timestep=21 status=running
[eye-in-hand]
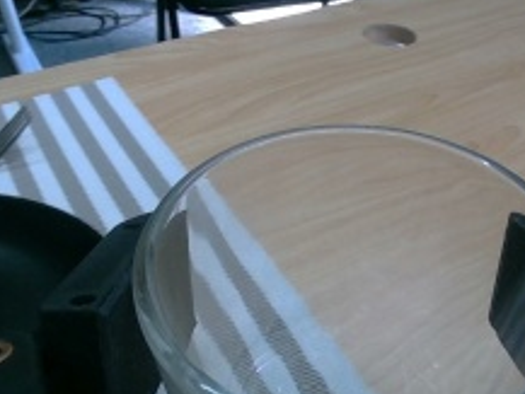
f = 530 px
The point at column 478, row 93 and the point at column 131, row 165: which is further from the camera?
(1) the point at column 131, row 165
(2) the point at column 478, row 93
2
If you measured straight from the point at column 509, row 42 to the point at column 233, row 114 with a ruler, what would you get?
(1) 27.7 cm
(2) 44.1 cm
1
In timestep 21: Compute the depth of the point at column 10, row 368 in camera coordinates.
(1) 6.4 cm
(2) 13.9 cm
1
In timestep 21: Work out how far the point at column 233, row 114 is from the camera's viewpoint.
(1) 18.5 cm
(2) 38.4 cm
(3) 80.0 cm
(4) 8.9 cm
2
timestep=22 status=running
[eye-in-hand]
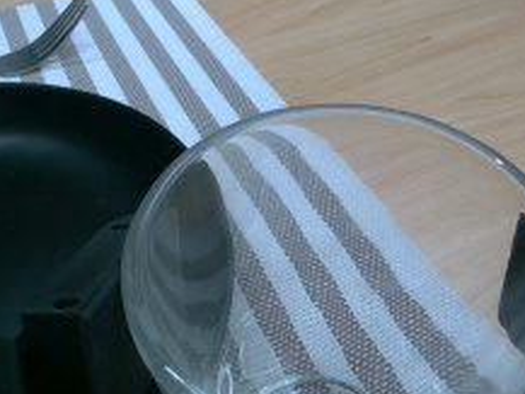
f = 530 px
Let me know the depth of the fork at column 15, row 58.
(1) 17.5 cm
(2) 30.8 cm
2
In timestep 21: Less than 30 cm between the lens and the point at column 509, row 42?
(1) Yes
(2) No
2
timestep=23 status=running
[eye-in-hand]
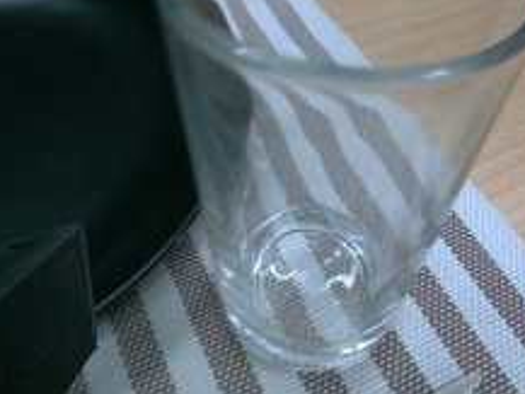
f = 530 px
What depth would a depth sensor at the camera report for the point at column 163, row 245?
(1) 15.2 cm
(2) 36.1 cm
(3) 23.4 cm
1
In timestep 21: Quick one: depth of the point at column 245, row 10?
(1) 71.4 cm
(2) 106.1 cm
2
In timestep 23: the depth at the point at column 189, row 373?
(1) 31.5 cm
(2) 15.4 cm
2
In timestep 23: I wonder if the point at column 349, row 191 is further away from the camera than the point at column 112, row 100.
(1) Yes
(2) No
2
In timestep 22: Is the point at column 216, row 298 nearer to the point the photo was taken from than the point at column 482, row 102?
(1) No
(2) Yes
2
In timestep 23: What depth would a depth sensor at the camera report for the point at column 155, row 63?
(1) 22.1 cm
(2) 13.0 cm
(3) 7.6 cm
1
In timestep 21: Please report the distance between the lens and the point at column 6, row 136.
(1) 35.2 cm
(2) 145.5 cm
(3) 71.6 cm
1
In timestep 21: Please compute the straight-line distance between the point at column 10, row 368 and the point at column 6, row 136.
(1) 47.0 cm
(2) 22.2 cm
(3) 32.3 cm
3
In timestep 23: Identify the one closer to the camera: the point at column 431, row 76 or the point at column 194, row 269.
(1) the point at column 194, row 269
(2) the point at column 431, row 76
2
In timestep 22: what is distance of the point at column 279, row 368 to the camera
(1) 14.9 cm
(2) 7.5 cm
1
